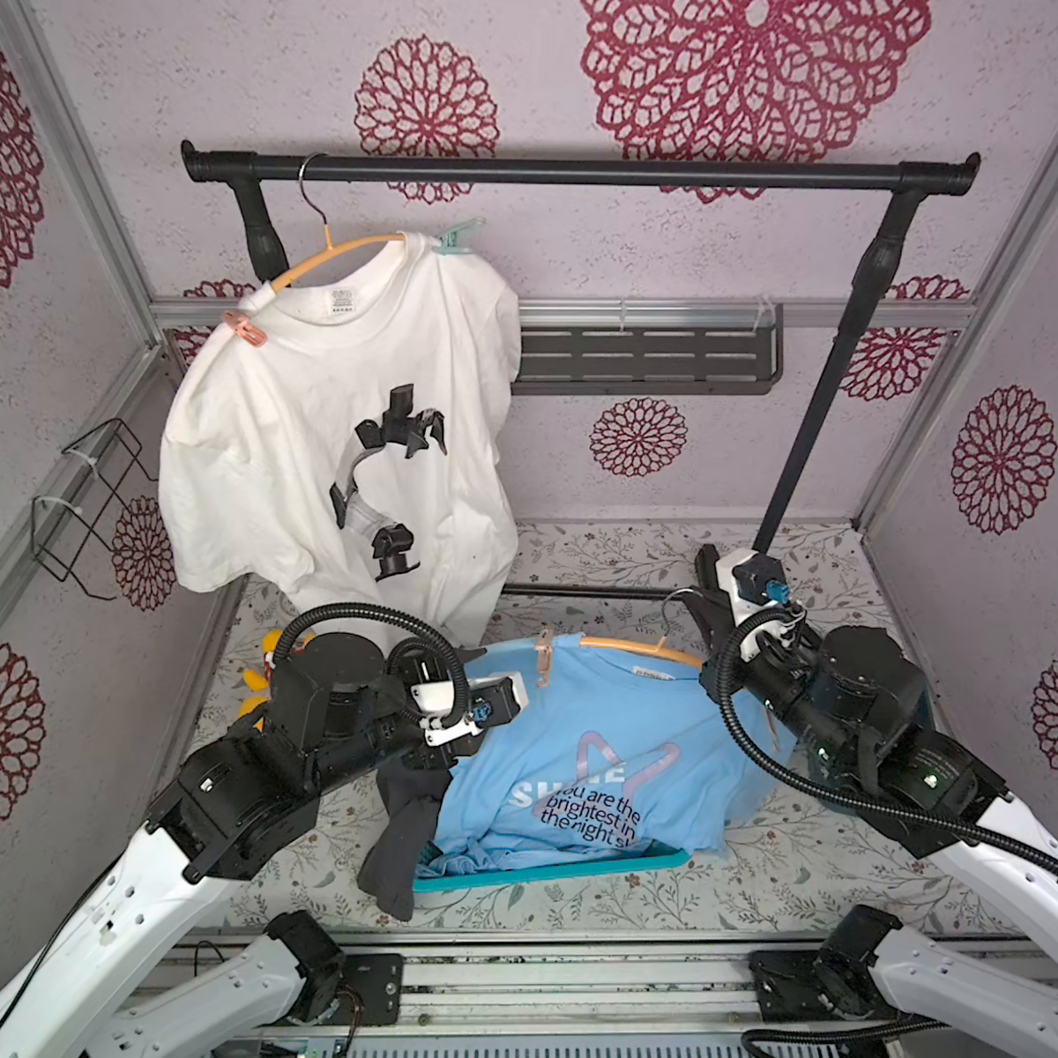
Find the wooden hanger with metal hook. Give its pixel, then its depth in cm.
(331, 249), 61.2 cm
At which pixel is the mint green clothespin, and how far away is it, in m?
(450, 245), 0.684 m
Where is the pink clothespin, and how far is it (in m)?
(253, 333), 0.581 m
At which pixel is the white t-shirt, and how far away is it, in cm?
(257, 441), 65.6 cm
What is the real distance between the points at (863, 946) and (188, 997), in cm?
62.8
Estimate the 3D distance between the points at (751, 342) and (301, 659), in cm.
81.1
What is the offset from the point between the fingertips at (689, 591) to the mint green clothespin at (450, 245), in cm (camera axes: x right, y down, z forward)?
-24.1, -36.0, 3.3
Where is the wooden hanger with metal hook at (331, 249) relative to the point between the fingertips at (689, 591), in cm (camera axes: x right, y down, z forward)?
-34.3, -31.8, -3.9
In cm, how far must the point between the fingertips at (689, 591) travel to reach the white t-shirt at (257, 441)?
45.6
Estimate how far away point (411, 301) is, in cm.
70.9
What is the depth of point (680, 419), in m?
1.12
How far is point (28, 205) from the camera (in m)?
0.74
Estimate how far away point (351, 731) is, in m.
0.47
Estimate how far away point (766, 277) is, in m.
0.92
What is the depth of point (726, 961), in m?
0.79
